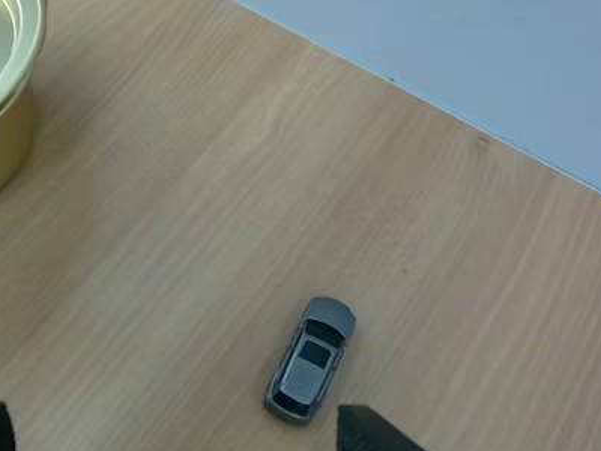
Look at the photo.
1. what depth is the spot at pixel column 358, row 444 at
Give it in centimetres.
That's 10.1 centimetres.
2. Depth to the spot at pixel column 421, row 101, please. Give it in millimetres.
Depth: 398 millimetres.
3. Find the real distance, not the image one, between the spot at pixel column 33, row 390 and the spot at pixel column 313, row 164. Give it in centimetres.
Straight line: 20.3 centimetres.
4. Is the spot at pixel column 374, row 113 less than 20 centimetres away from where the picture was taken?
No
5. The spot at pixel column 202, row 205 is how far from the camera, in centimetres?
It's about 33.7 centimetres away.
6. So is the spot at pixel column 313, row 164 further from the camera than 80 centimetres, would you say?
No
